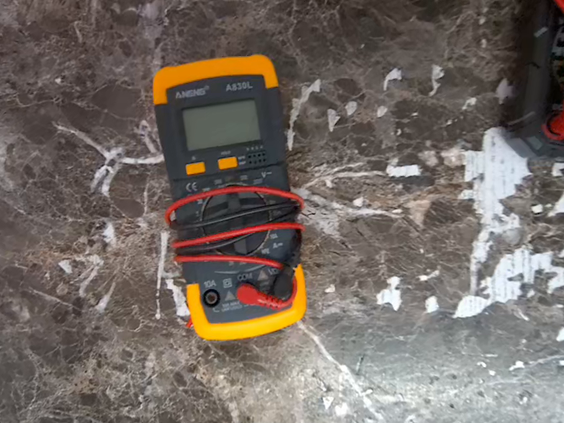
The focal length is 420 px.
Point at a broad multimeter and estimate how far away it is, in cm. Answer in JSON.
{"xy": [218, 104], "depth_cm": 22.3}
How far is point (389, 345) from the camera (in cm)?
25.3
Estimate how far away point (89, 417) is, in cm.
29.3
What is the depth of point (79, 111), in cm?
27.8
